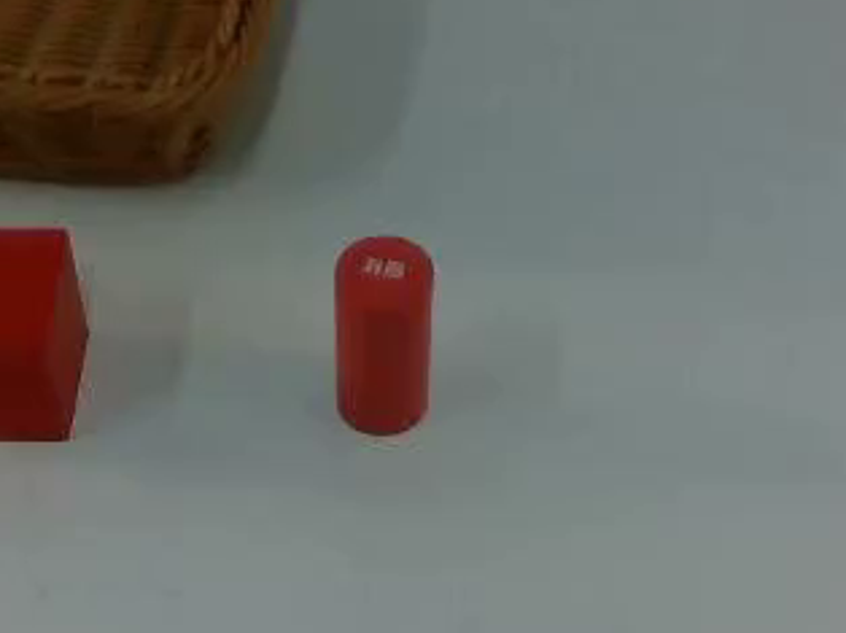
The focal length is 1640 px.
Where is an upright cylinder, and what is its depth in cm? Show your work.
Position in the image: (383, 335)
Opposite edges: (335, 336), (432, 336)
Apparent size = 432 − 335 = 97 px
True size ≈ 2.9 cm
Depth = focal length × true size ÷ apparent size = 1640 × 2.9 ÷ 97 = 49.0 cm
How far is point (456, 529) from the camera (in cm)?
49.0
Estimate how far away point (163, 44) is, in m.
0.653
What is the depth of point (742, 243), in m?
0.563
